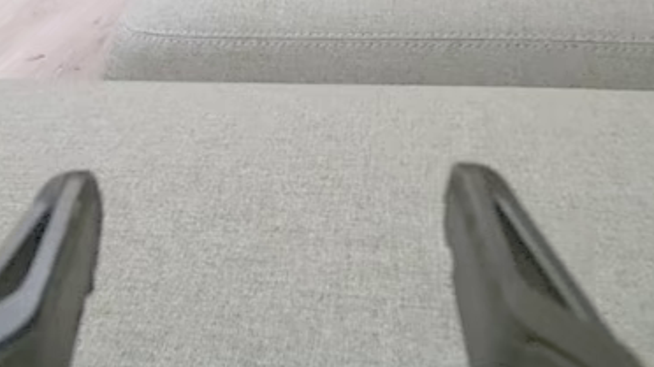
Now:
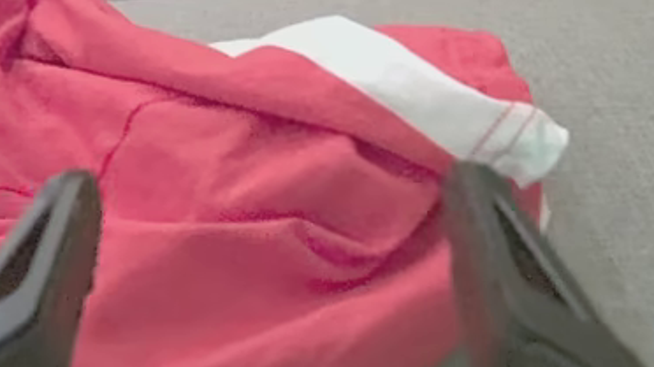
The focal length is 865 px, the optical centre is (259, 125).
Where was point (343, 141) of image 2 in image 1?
out of view
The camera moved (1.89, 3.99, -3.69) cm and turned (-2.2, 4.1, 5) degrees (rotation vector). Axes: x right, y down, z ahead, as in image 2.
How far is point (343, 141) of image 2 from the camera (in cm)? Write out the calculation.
In image 1: out of view, so can't triangulate
Estimated depth ≈ 22.2 cm
